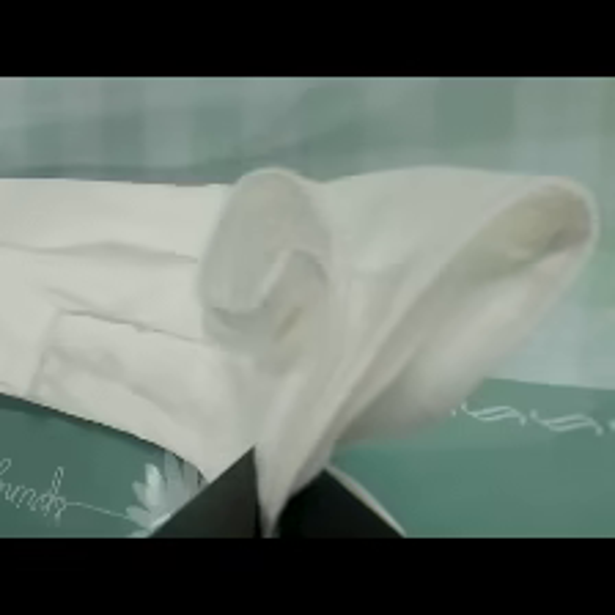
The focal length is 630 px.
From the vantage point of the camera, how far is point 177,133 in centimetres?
40.8

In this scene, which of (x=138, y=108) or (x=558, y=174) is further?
(x=138, y=108)

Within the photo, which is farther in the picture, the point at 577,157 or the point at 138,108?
the point at 138,108

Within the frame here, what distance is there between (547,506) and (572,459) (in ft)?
0.09

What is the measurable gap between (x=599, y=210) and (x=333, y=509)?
228mm

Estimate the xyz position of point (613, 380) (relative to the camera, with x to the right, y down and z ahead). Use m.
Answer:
(0.165, 0.018, 0.300)

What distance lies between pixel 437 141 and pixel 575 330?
11.9 centimetres

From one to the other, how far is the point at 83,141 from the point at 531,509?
1.225 feet

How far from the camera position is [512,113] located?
0.31m

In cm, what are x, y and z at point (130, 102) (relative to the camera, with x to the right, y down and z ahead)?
(-9.2, -16.1, 42.5)

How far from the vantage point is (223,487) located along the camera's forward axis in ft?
0.52

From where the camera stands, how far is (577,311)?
30.5 cm

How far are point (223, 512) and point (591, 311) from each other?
9.28 inches

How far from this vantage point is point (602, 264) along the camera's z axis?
29.8 cm

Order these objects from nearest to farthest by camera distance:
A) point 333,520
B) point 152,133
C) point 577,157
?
point 333,520
point 577,157
point 152,133

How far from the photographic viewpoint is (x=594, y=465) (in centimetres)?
30.8

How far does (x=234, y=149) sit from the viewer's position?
38.9 centimetres

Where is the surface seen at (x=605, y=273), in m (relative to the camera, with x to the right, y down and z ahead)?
(0.159, -0.032, 0.298)

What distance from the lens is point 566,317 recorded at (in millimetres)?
308

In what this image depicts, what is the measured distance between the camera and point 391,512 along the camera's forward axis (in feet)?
1.02

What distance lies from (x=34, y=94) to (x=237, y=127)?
0.18 metres

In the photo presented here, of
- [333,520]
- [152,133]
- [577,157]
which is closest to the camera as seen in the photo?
[333,520]

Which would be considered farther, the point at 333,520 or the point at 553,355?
the point at 553,355
